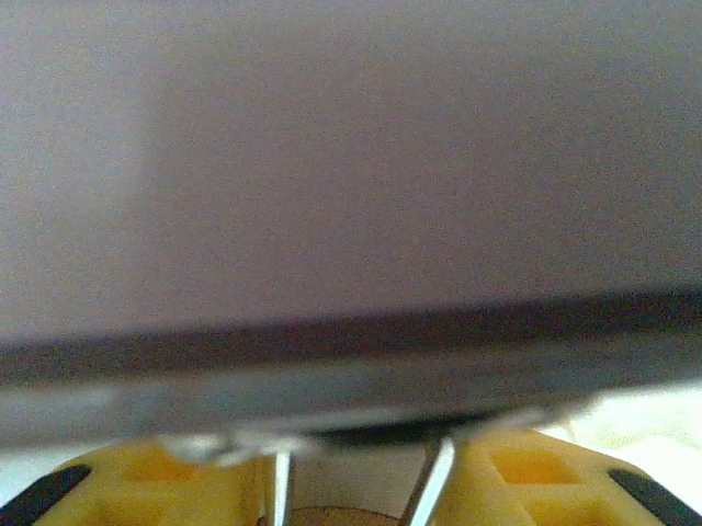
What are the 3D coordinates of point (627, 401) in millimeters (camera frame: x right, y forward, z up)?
(67, 101, -32)

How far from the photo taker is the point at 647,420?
0.329ft

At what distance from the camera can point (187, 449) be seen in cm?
7.4

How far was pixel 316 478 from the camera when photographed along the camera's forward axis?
0.10 metres

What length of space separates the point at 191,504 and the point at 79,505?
0.048ft

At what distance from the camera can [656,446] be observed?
100 mm

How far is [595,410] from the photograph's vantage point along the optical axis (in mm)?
101

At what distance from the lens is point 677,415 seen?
0.331 feet

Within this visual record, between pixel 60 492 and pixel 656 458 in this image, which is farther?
pixel 656 458

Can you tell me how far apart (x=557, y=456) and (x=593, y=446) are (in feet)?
0.14

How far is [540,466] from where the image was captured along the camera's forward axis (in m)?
0.07

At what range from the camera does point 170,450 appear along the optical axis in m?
0.07

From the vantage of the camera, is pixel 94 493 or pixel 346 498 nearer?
pixel 94 493

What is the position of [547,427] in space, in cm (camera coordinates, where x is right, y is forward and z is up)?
(4.7, 9.8, -3.7)

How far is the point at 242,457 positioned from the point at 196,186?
0.157 ft

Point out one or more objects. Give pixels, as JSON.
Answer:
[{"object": "pink rectangular tin", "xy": [351, 164]}, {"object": "tiny brass-coloured padlock", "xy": [336, 518]}]
